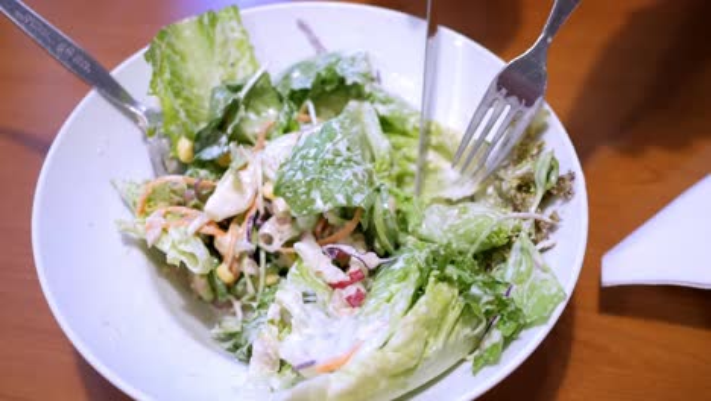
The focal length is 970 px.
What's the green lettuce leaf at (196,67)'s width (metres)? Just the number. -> 0.047
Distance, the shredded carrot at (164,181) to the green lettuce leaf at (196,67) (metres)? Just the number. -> 0.067
